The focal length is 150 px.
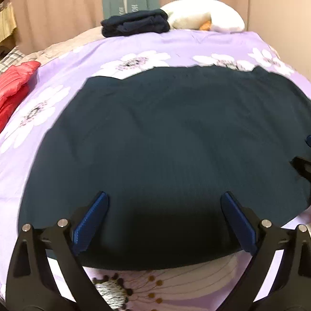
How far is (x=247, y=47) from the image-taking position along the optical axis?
0.462 m

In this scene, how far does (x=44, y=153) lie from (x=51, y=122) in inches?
4.92

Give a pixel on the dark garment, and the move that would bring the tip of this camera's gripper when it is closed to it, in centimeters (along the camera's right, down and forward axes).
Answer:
(164,155), offset (0.1, -3.2, 1.1)

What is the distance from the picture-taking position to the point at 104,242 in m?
0.100

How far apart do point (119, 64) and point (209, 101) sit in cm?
36.1

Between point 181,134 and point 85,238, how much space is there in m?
0.133

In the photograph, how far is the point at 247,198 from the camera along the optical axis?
0.356 feet

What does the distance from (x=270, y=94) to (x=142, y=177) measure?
262mm

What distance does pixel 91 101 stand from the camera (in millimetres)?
220

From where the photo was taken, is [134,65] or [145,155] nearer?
[145,155]

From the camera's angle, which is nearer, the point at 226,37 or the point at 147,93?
the point at 147,93

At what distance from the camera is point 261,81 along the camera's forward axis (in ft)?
0.745

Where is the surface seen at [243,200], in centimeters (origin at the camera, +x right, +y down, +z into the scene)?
(7.7, 4.0, 10.8)

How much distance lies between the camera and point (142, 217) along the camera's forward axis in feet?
0.360

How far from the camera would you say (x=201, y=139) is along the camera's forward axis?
0.493ft

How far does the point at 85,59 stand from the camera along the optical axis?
1.467 ft

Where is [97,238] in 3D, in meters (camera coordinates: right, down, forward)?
(-0.049, 0.069, 0.101)

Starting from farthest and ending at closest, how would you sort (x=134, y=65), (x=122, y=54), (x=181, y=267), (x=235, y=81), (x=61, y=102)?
(x=122, y=54) → (x=134, y=65) → (x=61, y=102) → (x=235, y=81) → (x=181, y=267)
